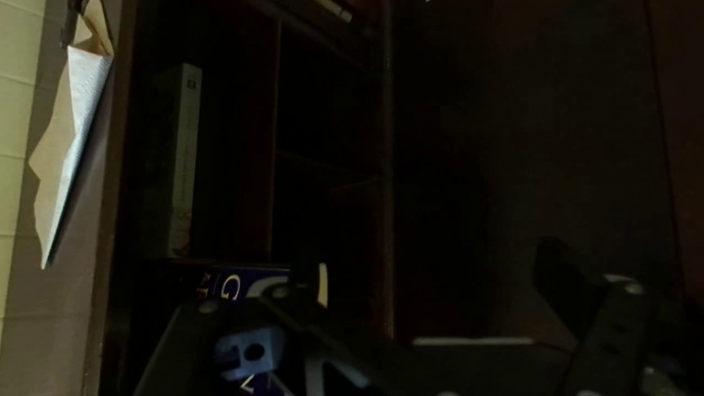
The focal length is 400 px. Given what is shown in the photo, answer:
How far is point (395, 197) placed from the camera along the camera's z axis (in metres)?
0.419

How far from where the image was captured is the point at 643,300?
0.371 feet

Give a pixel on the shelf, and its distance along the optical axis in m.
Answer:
(273, 138), 0.338 m

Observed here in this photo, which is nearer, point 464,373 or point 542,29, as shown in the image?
point 464,373

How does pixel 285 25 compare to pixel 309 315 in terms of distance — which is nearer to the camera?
pixel 309 315

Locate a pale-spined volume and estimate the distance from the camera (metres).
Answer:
[187,160], 0.413 metres

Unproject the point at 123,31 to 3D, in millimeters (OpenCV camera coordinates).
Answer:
(-142, -104, 248)

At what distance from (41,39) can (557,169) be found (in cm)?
53.9

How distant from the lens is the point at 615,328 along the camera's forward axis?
93mm

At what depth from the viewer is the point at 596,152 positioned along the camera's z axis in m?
0.293

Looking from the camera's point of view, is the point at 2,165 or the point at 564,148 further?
the point at 2,165

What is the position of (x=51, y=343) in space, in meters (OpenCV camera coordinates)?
(-0.200, 0.094, 0.267)

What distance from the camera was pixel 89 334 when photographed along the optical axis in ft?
0.716

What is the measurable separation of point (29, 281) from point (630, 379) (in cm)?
42.0

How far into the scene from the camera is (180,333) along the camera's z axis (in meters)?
0.098

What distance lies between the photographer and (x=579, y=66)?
30.7 cm

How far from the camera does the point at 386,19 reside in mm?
451

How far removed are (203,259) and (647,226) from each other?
13.79 inches
